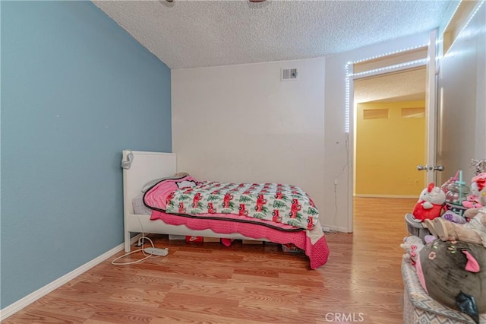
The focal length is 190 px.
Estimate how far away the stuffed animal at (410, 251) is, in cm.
109.7
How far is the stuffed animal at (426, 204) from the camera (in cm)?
120.0
